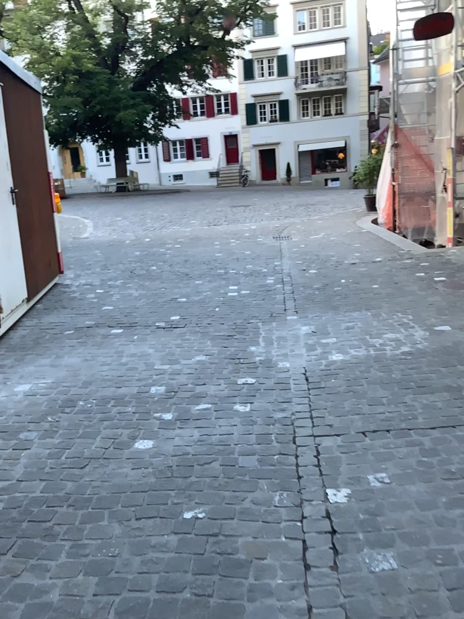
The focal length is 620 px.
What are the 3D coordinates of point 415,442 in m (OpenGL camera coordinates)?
(0.85, -0.61, -2.87)

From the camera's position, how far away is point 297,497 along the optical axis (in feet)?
8.19

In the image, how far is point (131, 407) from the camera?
11.6 ft

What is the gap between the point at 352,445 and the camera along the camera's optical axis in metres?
2.91

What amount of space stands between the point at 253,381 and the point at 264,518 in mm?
1556

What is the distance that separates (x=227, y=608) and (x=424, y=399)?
1868 millimetres

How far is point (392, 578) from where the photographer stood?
196cm

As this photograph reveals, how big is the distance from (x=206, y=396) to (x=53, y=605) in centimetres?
185

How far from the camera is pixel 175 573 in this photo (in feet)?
6.73

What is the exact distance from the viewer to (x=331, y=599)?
1.89 metres

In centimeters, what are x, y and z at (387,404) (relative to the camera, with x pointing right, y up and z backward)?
(83, -51, -335)

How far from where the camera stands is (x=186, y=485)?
2.63 metres

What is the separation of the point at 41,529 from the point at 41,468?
524 millimetres

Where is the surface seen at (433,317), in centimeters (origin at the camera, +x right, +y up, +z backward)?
(157, -6, -485)

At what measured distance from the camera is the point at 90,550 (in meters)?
2.19

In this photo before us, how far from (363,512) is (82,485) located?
118cm

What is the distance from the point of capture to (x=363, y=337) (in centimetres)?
456
